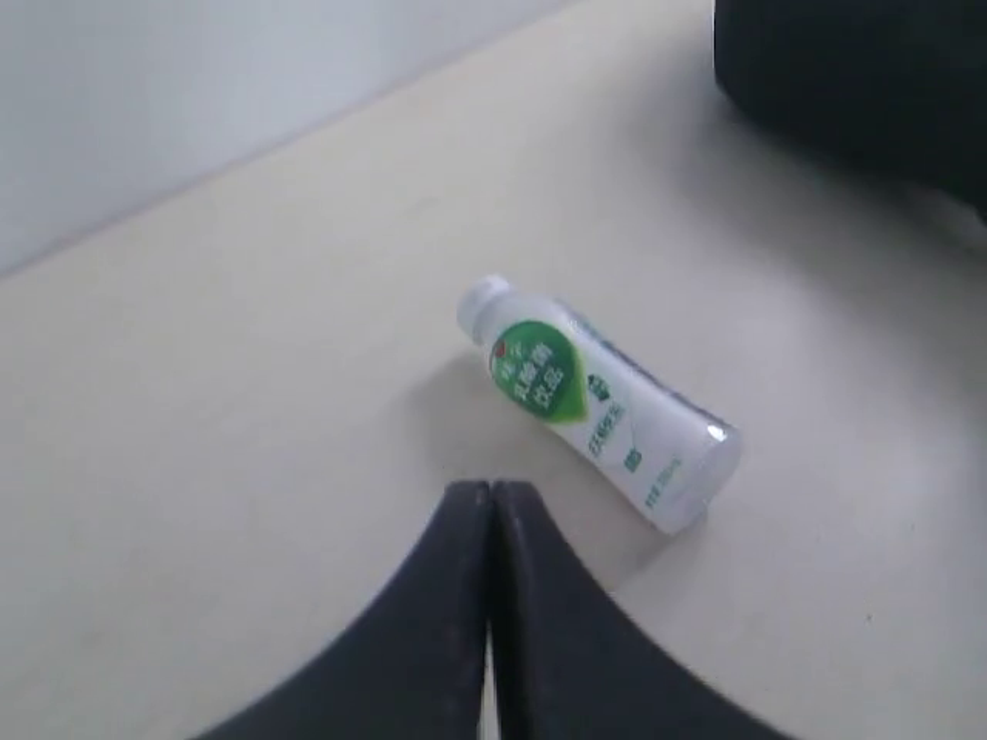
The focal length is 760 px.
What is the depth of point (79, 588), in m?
0.375
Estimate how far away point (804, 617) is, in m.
0.365
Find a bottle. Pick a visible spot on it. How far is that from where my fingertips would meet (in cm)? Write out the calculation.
Where the fingertips would meet: at (500, 538), depth ≈ 12.0 cm
Bottle: at (594, 401), depth ≈ 39.0 cm
Ahead = object depth − fingertip depth = 39.0 − 12.0 = 27.0 cm
Right of the fingertips ≈ 5.2 cm
Down from the fingertips ≈ 0.2 cm
Total distance = √(ahead² + right² + down²) = √(27.0² + 5.2² + 0.2²) = 27.5 cm
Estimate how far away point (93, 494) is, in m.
0.412
